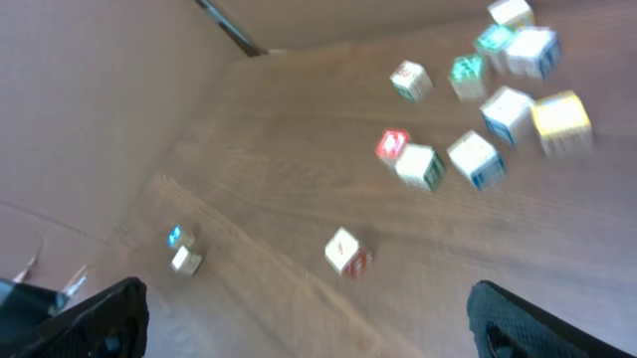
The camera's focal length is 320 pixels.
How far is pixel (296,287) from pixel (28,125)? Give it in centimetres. 72.5
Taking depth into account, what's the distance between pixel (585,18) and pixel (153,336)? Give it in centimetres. 66.6
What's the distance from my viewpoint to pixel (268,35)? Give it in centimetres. 78.2
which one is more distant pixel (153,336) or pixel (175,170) pixel (175,170)
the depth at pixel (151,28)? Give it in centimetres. 79.5
